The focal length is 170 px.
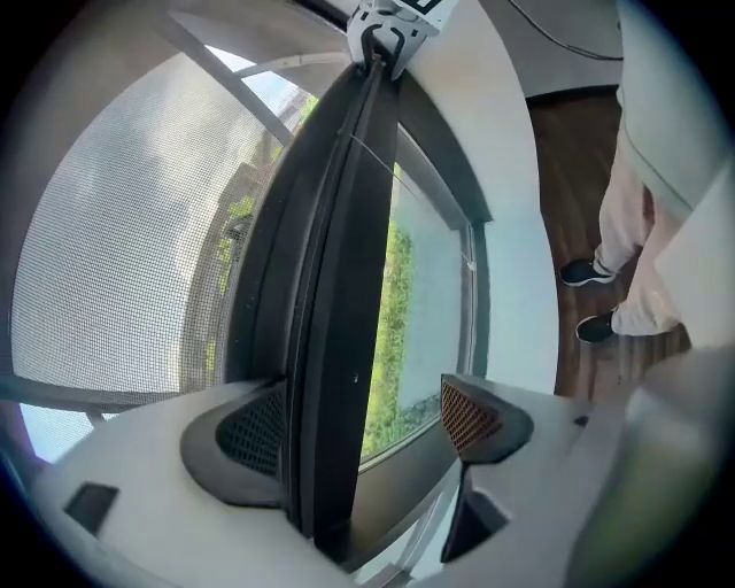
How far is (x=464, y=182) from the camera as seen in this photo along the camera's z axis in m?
0.568

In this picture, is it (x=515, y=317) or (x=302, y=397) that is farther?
(x=515, y=317)

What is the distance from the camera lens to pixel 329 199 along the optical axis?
0.112 meters

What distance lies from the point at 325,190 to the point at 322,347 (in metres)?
0.114

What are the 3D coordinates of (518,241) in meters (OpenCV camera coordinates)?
(0.698, -0.244, 0.648)

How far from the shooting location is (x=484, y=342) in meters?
0.674

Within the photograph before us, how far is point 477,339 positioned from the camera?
698 mm

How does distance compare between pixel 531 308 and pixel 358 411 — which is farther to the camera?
pixel 531 308

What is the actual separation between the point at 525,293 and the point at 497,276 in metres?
0.146

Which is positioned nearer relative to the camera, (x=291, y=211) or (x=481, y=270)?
(x=291, y=211)

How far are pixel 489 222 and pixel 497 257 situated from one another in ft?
0.643

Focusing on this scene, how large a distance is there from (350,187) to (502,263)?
85.8cm

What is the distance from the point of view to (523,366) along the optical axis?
54.5 cm

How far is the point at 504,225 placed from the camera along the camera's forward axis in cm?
70.1

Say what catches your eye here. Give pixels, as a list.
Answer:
- fixed glass pane [432, 287]

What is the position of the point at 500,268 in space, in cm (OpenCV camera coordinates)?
(60.9, -11.9, 69.3)

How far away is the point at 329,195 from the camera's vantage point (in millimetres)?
112

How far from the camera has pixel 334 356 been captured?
0.412ft
